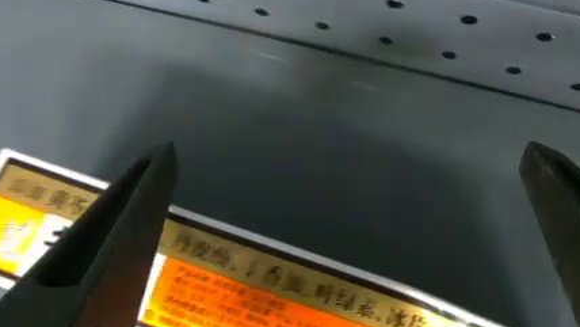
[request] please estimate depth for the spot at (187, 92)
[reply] Looks like 18.8 cm.
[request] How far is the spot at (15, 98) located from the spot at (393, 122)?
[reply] It comes to 15.9 cm.
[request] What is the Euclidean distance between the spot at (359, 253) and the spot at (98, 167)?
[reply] roughly 11.1 cm
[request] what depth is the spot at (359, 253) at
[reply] Depth: 17.2 cm.
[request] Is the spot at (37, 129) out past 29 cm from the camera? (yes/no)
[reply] no
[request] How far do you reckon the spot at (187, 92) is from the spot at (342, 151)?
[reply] Best guess: 6.9 cm.
